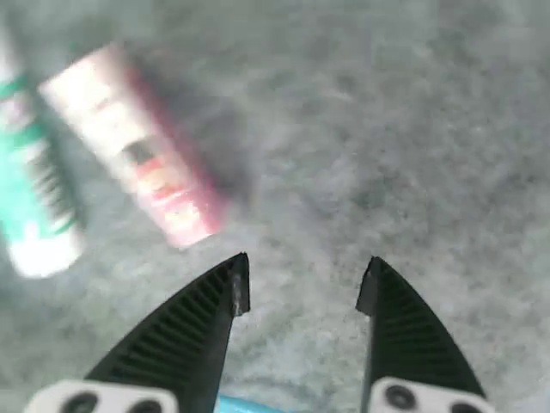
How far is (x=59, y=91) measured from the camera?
0.115 m

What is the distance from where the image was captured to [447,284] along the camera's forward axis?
149mm

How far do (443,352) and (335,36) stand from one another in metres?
0.083

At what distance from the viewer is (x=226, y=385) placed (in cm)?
18.7

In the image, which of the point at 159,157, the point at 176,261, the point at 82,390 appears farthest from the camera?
the point at 176,261

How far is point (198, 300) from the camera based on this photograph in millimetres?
106

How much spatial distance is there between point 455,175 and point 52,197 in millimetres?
132

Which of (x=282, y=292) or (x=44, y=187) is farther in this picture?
(x=282, y=292)

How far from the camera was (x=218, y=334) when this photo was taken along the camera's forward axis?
0.103m

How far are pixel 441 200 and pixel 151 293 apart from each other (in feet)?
0.379

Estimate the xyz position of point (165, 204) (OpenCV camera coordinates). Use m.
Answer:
(-0.035, 0.001, 0.131)

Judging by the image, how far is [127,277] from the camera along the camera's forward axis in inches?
6.08

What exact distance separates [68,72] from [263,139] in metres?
0.059

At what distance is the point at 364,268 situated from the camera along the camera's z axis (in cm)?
14.6

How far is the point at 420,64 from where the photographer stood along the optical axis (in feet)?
0.358

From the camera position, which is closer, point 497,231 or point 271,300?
point 497,231

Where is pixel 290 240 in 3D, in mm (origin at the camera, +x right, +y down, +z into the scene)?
(7, 14, 141)
